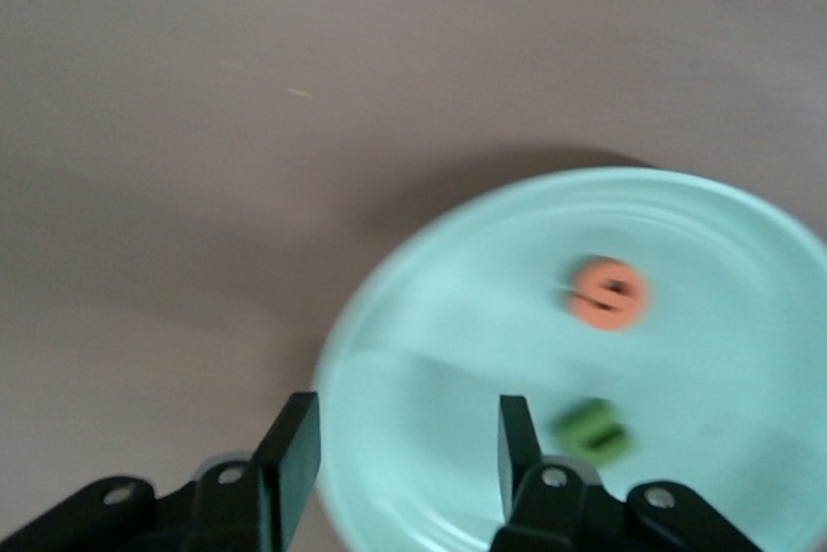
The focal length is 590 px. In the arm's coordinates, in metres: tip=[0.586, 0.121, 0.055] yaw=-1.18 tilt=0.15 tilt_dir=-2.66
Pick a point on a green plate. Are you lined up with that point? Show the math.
Green plate: pixel (747, 303)
Where the gripper would land: (416, 342)
Gap right in the image ≈ 0.122 m
Gap up in the image ≈ 0.012 m
Image right, in the arm's axes = (cos(yaw), sin(yaw)) = (cos(-1.18), sin(-1.18)) = (0.381, -0.925)
Image up, in the arm's axes = (-sin(yaw), cos(yaw)) = (0.925, 0.381)
Move = gap right × image right + gap up × image up = 0.122 × (0.381, -0.925) + 0.012 × (0.925, 0.381) = (0.058, -0.108) m
Goal = tip + move = (0.586, 0.121) + (0.058, -0.108) = (0.644, 0.013) m
Distance to move = √(0.058² + (-0.108)²) = 0.123 m
Lined up (within 0.02 m)? 0.123 ≥ 0.02, so no
